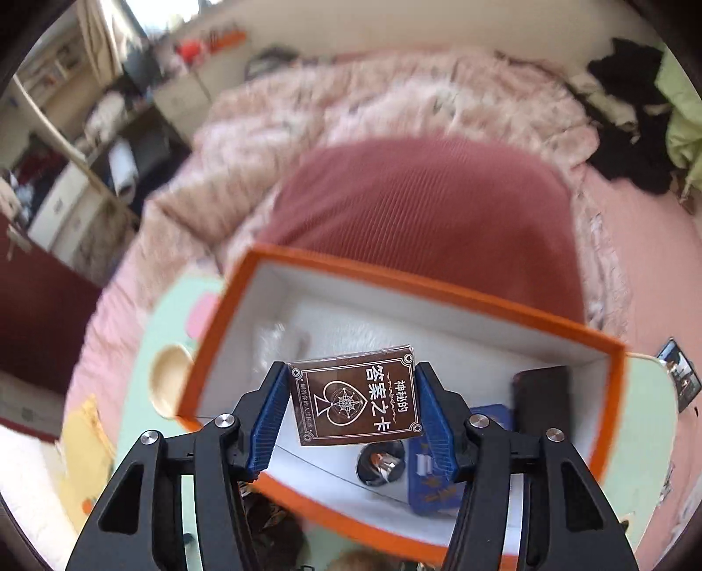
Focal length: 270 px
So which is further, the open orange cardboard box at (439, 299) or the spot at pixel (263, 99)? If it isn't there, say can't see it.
spot at pixel (263, 99)
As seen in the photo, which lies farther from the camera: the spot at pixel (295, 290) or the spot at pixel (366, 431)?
spot at pixel (295, 290)
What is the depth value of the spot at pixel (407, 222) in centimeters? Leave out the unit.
18.3
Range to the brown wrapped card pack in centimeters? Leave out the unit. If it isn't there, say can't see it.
11.2
